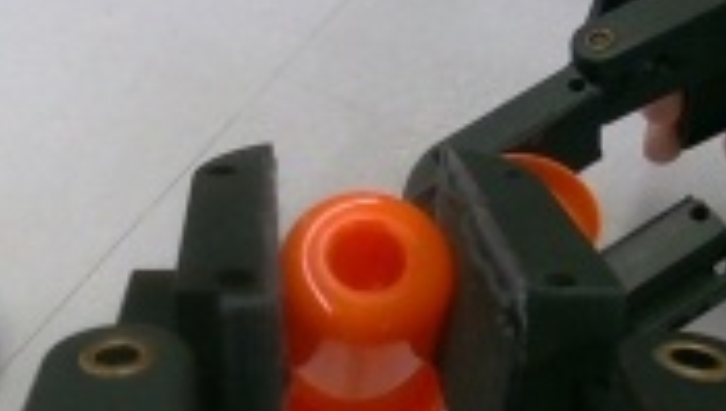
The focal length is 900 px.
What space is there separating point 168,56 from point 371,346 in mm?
202

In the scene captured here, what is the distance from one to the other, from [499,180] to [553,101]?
6.3 cm

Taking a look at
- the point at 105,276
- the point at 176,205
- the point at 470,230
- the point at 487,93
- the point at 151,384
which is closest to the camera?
the point at 151,384

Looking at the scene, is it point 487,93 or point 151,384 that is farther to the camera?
point 487,93

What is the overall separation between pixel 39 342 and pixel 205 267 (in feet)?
0.42

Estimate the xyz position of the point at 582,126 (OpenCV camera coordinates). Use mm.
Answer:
(40, -14, 173)

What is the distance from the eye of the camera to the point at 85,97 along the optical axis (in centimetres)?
26.3

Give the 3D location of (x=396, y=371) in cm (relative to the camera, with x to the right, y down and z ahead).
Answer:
(0.4, 2.0, 10.8)

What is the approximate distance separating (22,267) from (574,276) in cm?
16.2

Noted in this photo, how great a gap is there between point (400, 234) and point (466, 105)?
0.19 m

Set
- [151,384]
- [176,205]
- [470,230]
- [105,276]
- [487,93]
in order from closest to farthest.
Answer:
[151,384]
[470,230]
[105,276]
[176,205]
[487,93]

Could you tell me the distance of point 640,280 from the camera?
14.4 cm

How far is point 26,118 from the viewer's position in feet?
0.82

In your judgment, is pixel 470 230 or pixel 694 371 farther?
pixel 470 230

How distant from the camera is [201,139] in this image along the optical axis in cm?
25.9

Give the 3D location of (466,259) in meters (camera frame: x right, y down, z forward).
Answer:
(0.011, 0.006, 0.102)

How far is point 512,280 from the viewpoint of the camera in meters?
0.09

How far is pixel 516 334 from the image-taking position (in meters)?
0.09

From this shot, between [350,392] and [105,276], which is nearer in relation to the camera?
[350,392]

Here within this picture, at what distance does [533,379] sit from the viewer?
0.286 feet

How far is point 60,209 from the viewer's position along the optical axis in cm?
22.9

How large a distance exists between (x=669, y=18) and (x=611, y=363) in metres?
0.10

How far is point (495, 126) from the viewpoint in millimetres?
168
